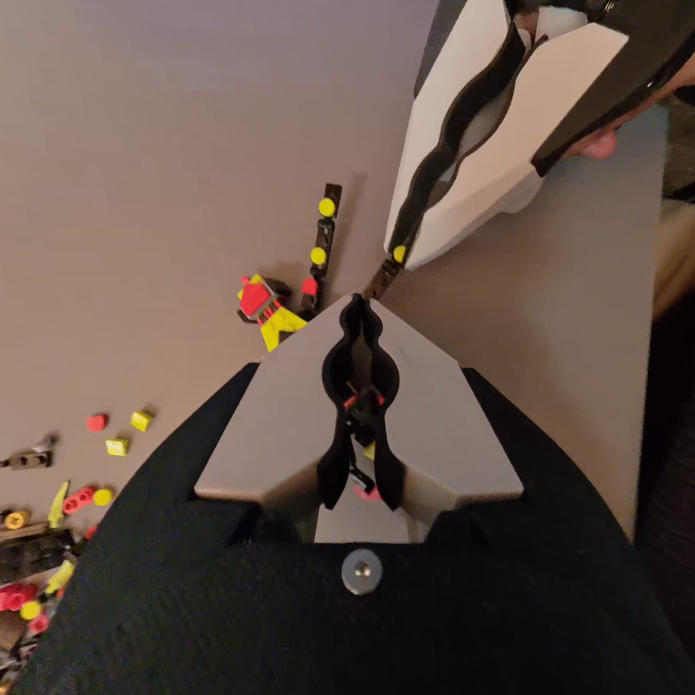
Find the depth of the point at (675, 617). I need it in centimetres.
Roughly 16.5 cm.
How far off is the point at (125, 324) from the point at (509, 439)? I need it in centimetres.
They're about 20.1 cm apart.
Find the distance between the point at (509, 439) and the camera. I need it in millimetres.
74 mm.
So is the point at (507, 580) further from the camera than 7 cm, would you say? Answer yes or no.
No
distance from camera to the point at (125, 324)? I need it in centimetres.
The point at (125, 324) sits about 19.6 cm away.
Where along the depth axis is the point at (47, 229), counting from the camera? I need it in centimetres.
Maybe 20.1 cm.
